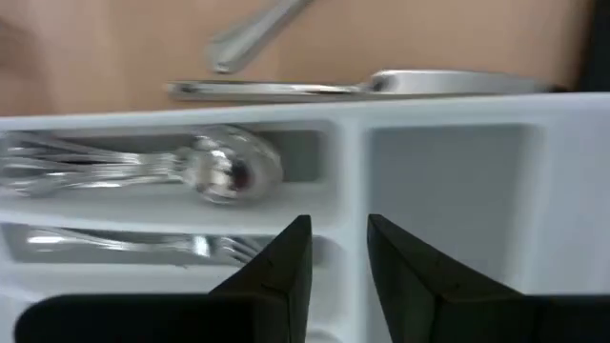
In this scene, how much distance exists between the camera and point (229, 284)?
0.060 meters

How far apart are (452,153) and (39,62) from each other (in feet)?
0.817

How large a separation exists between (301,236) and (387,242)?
23 mm

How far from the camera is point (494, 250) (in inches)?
7.29

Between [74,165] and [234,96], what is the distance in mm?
112

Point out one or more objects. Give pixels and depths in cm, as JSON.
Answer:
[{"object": "spoon", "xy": [225, 170], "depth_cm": 15.7}]

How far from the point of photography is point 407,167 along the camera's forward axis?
180 millimetres

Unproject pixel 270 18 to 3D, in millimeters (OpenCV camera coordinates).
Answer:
(-19, -84, 166)

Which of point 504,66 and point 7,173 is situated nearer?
point 504,66

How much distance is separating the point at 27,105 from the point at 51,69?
0.030m

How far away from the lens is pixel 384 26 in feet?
0.532

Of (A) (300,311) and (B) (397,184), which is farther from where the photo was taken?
(B) (397,184)

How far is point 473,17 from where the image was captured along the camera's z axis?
15.8cm

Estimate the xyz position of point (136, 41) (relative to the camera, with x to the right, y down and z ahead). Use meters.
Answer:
(-0.097, -0.075, 0.174)

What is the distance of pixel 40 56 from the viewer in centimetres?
18.0

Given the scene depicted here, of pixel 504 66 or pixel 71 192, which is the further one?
pixel 71 192

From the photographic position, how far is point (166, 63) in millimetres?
176

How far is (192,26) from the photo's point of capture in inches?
6.67
